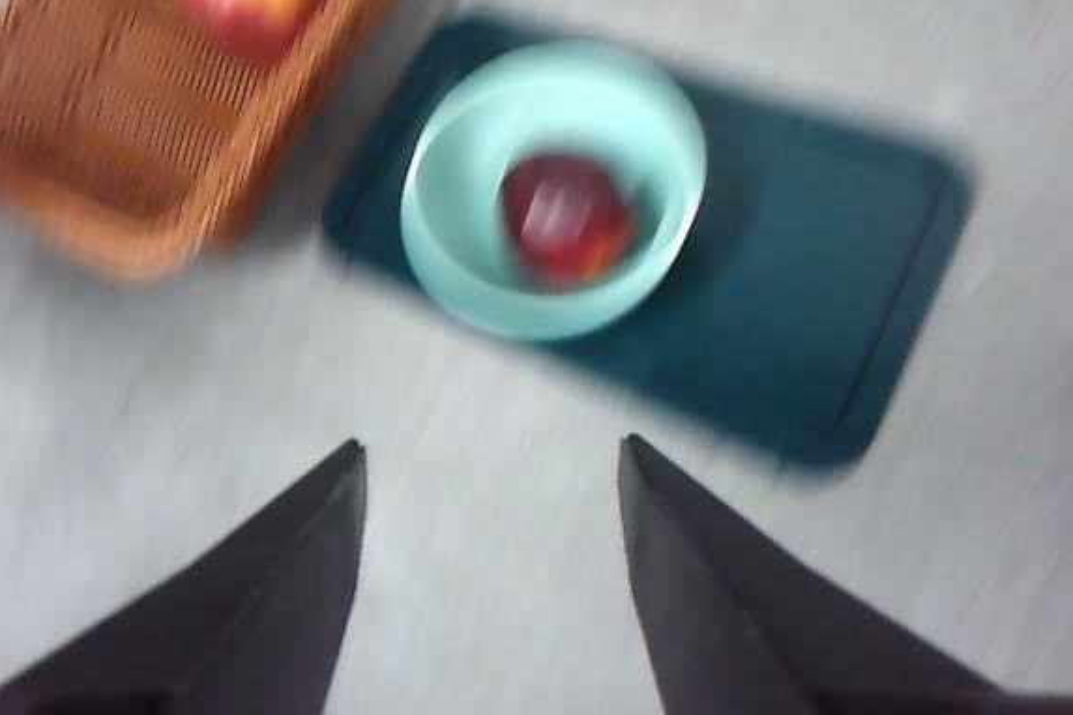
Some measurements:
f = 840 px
Input: I need the actual distance from the plum at <566, 218> to the bowl at <457, 218>, not the on-screen one. In millimetres, please.
Output: 58
Input: Which is farther from the spot the photo was taken from, the basket at <102, 118> or the bowl at <457, 218>?
Output: basket
Input: From the camera, how far is the plum at <566, 218> in millimetres?
Output: 334
Input: Tell me how wide the plum at <566, 218> is. In millimetres, please.
Output: 48
Input: How far off is the basket at <102, 118> from the tray at <830, 287> in millimetres?
Output: 386
